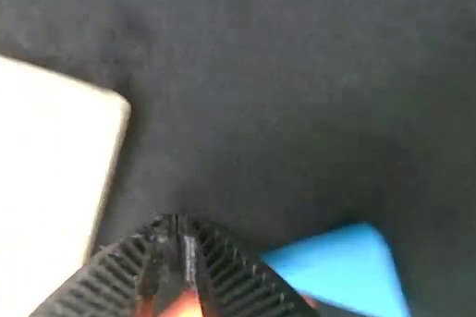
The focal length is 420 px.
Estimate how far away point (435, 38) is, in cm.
10.2
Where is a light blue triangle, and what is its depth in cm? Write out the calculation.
Position in the image: (343, 270)
Endpoints: (334, 305), (361, 224)
Span in the image = √((361 - 334)² + (305 - 224)²) = 85 px
Physical span ≈ 2.6 cm
Depth = focal length · physical span / span in the image = 420 · 2.6 / 85 = 12.8 cm
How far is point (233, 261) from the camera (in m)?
0.10
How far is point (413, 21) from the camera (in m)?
0.10
